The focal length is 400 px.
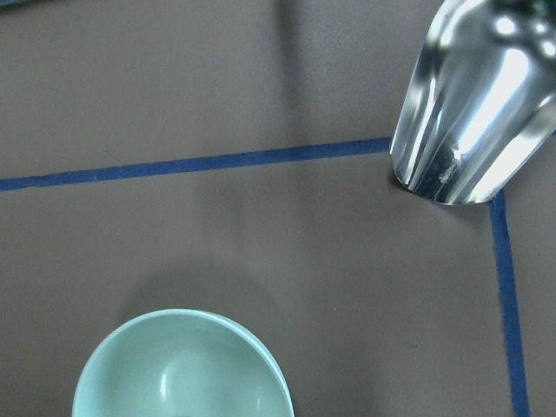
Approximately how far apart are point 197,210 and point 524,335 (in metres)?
0.238

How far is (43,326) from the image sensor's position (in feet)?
1.025

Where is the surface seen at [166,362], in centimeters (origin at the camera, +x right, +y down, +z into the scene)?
(-8.1, 11.2, 28.9)

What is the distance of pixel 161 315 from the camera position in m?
0.248

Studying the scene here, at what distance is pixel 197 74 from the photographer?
0.306m

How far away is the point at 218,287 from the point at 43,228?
0.494 feet

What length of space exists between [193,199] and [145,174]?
0.043m

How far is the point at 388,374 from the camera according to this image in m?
0.272

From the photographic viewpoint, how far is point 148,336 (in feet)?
0.894

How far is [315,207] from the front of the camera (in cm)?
28.6

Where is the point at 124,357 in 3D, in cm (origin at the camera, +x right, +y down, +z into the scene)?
(-10.4, 10.1, 27.1)

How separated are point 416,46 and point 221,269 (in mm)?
211

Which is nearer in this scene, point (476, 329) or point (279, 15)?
point (476, 329)

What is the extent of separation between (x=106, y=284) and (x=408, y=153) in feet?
0.790

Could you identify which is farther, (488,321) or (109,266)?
(109,266)

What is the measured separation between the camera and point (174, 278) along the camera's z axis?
29.9 centimetres

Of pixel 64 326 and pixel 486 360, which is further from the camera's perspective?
pixel 64 326

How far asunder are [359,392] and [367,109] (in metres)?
0.196

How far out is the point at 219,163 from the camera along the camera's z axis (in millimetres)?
299

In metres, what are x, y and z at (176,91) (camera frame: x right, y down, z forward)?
(-0.078, -0.088, 0.307)

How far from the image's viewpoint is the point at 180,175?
11.92 inches
